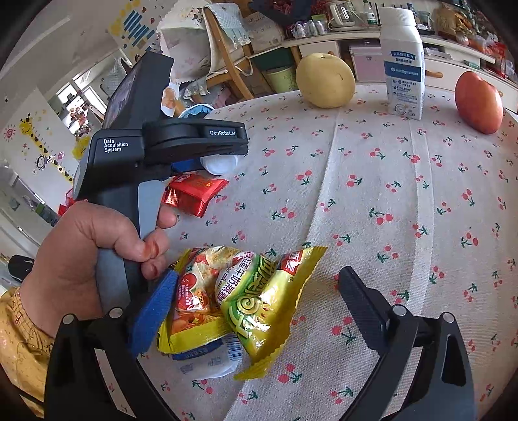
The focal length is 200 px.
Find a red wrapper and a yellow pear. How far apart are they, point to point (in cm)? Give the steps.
Red wrapper: pixel (194, 192), depth ≈ 20.4 cm
Yellow pear: pixel (325, 81), depth ≈ 19.2 cm
Difference in the image plane ≈ 20.3 cm
Depth difference = 20.4 - 19.2 = 1.2 cm
Distance = √(difference in the image plane² + depth difference²) = √(20.3² + 1.2²) = 20.3 cm
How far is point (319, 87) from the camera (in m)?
0.203
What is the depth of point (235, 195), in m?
0.200
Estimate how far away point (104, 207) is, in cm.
9.7
